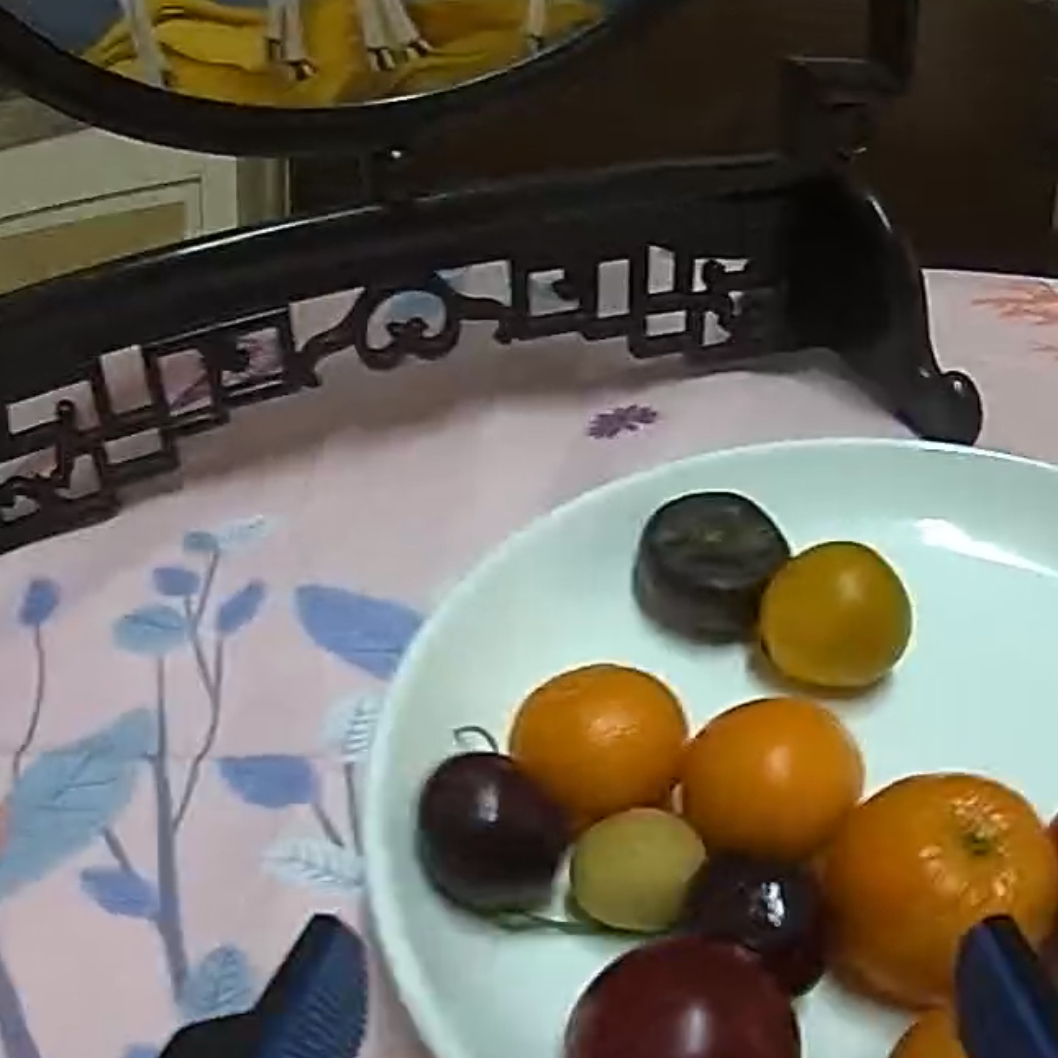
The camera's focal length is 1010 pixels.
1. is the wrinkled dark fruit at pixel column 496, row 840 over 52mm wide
no
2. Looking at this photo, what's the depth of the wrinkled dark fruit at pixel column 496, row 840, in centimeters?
around 17.9cm
